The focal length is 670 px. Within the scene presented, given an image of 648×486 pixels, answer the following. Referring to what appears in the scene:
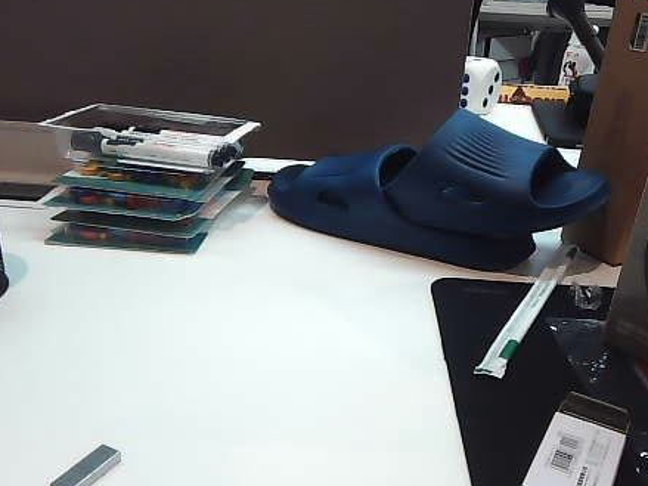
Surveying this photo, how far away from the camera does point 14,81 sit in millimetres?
765

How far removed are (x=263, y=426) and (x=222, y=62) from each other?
0.48m

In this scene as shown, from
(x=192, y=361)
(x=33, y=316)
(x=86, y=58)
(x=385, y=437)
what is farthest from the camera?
(x=86, y=58)

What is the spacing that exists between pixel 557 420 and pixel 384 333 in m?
0.15

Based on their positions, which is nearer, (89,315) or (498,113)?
(89,315)

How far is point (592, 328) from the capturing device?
0.47 m

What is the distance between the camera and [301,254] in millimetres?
593

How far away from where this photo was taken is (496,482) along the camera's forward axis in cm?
33.3

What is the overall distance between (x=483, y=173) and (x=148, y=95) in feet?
1.31

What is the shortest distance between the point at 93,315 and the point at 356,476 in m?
0.24

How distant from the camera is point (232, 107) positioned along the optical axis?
2.498 ft

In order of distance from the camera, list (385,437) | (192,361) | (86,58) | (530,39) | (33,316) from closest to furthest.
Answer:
(385,437)
(192,361)
(33,316)
(86,58)
(530,39)

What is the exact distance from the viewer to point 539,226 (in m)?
0.54

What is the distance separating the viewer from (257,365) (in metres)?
0.43

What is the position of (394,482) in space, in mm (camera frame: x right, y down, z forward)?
(36, 122, 335)

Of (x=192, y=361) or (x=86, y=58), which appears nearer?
(x=192, y=361)

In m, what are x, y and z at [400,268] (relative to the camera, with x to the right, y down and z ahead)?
(0.066, 0.022, 0.574)

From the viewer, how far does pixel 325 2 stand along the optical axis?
2.335ft

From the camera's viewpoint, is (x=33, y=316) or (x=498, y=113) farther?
(x=498, y=113)

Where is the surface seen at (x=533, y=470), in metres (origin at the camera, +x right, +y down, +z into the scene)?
(0.102, 0.111, 0.317)

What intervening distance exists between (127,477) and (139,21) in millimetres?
536

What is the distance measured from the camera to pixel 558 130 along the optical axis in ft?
3.29

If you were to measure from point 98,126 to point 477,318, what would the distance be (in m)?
0.40
